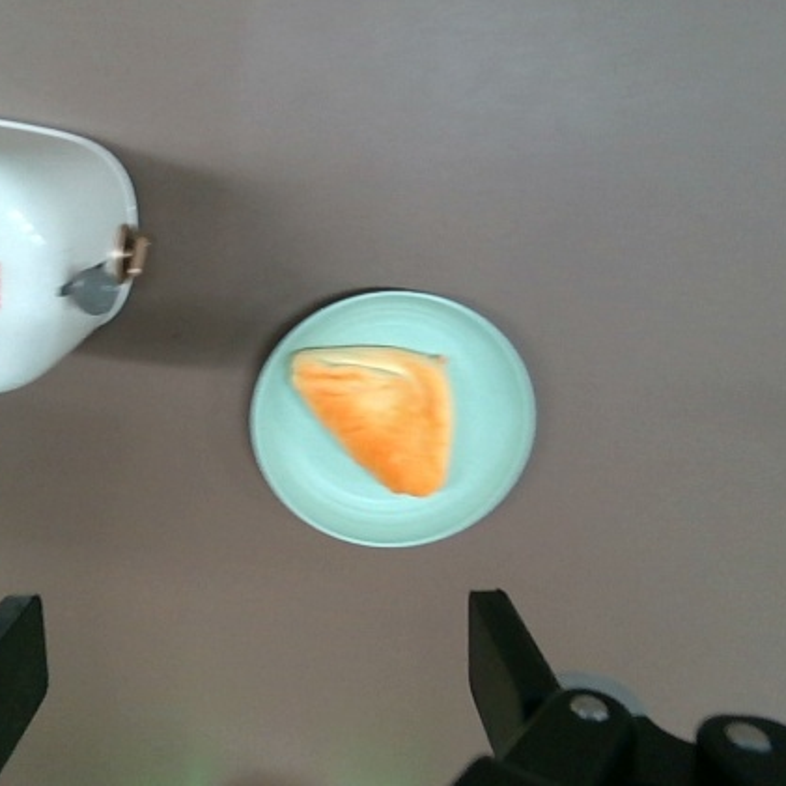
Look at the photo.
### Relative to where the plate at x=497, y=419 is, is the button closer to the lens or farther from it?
Closer

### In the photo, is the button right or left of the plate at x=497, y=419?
Left

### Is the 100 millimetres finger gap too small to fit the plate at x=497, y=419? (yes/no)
Yes

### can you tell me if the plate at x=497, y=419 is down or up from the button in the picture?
Down

